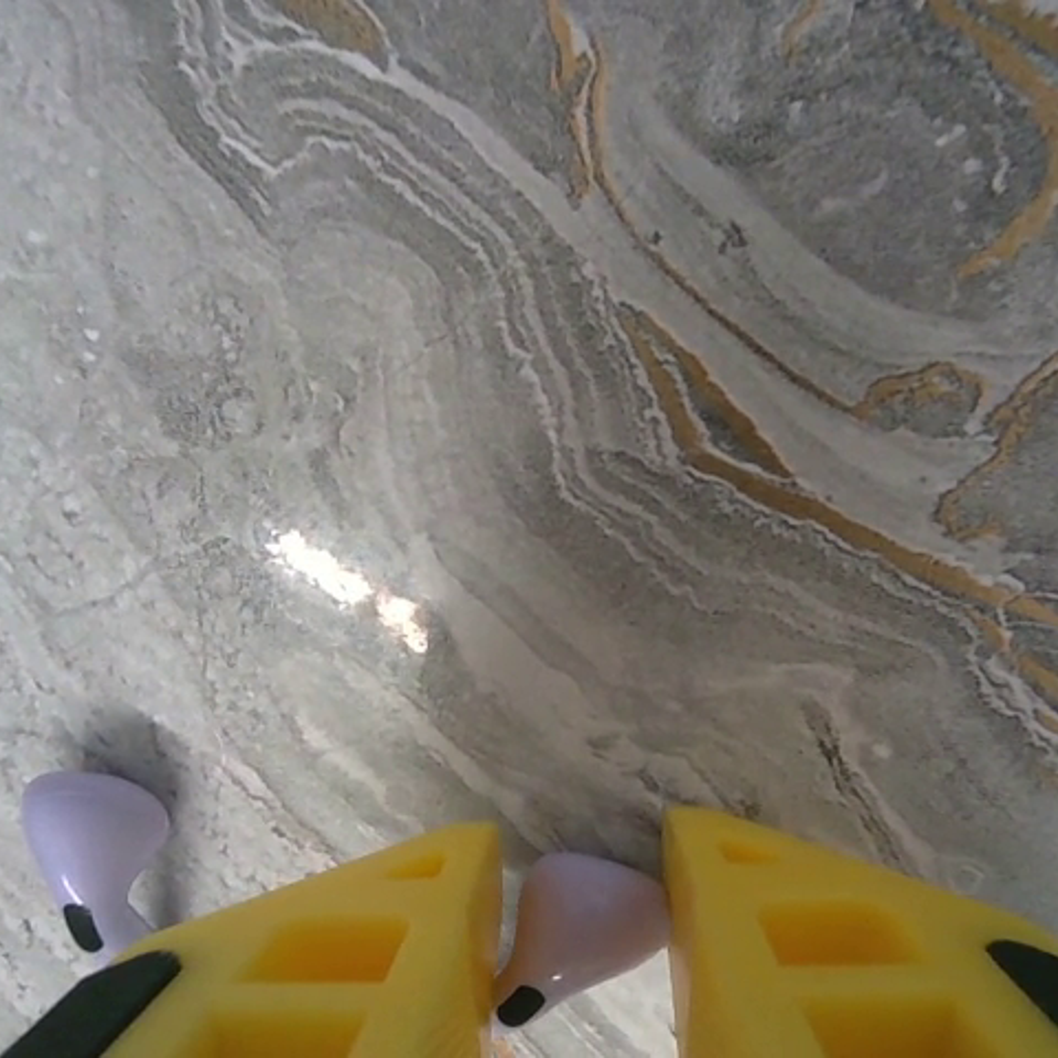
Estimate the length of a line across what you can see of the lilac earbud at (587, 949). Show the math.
Real size ~ 1.3 cm
Edge pixels: (517, 932), (639, 963)
Size in pixels = sqrt((639 - 517)**2 + (963 - 932)**2) = 126 px
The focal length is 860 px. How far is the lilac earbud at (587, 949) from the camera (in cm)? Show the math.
Depth = focal length * real size / size in pixels = 860 * 1.3 / 126 = 8.9 cm
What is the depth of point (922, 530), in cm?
7.9
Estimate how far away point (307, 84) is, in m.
0.078
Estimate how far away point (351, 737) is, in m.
0.097
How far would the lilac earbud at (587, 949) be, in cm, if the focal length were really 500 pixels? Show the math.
Depth = focal length * real size / size in pixels = 500 * 1.3 / 126 = 5.2 cm
